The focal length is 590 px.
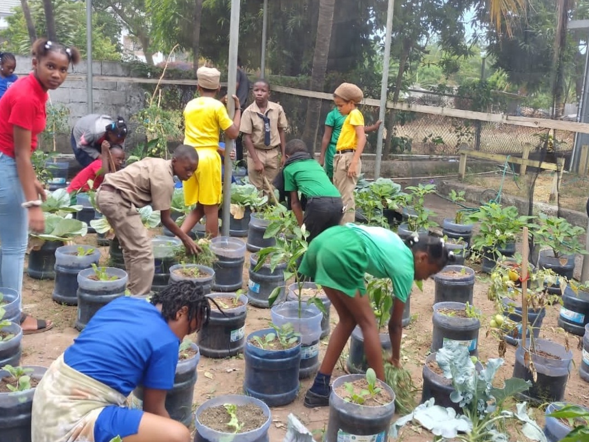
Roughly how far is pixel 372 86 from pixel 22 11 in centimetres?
593

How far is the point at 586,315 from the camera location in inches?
176

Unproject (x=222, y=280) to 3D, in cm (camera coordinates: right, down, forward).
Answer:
(-59, 49, 482)

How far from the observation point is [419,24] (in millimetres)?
7094

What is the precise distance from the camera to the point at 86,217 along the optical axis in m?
6.11

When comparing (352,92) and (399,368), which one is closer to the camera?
(399,368)

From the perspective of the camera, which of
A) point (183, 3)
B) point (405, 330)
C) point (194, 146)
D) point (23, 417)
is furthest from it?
point (183, 3)

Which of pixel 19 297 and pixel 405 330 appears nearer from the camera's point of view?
pixel 19 297

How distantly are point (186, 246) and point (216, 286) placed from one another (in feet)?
1.47

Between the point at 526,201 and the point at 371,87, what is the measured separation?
2.52m

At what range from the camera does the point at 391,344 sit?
3277 millimetres

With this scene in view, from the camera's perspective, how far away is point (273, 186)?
5759 millimetres

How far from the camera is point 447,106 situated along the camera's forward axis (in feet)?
22.4

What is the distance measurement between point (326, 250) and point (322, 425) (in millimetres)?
955

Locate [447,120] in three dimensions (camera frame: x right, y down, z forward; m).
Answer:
(1.78, -1.17, 6.83)

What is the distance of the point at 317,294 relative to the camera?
420cm

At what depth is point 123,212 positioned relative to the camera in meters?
4.09

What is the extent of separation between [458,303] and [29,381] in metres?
2.67

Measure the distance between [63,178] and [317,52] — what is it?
379cm

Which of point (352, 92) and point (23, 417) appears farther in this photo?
point (352, 92)

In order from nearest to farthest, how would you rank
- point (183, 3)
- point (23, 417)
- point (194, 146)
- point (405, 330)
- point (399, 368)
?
point (23, 417) < point (399, 368) < point (405, 330) < point (194, 146) < point (183, 3)

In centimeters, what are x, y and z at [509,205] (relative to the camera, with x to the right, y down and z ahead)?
(237, -17, 646)

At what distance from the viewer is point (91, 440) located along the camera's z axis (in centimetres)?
221
